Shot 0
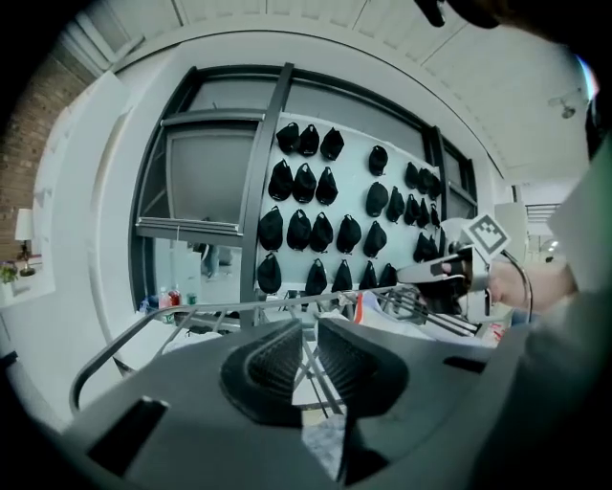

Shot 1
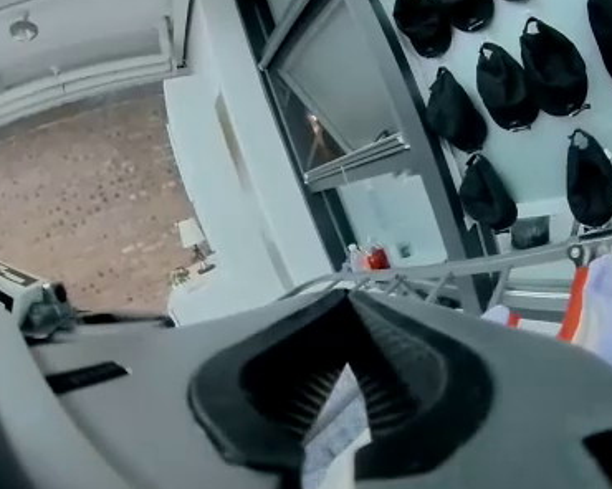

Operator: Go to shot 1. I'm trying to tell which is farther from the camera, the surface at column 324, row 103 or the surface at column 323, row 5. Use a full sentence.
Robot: Of the surface at column 324, row 103 and the surface at column 323, row 5, the one farther from the camera is the surface at column 324, row 103.
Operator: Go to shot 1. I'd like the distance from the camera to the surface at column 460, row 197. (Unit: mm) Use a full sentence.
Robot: Looking through the camera, the surface at column 460, row 197 is about 695 millimetres away.
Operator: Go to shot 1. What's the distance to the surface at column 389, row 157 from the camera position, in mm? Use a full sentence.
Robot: The surface at column 389, row 157 has a depth from the camera of 853 millimetres.
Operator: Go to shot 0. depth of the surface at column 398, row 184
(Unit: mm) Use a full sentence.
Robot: The distance between the lens and the surface at column 398, row 184 is 1054 millimetres.
